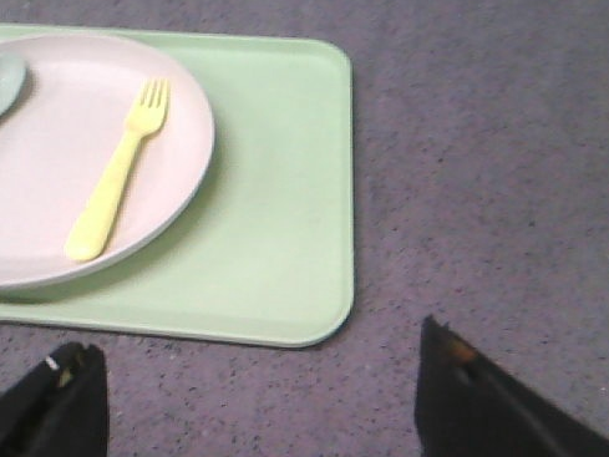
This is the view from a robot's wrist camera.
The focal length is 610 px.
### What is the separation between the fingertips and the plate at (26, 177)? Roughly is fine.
13 inches

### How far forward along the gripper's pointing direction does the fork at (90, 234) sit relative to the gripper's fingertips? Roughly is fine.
9 inches

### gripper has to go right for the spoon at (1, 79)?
No

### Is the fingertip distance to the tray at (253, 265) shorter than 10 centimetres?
No

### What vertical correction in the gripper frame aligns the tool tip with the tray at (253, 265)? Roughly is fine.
3 inches down

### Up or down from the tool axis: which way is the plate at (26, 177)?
Down

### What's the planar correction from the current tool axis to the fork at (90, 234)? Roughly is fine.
4 inches to the left, 3 inches down

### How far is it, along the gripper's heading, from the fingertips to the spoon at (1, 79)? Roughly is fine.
14 inches

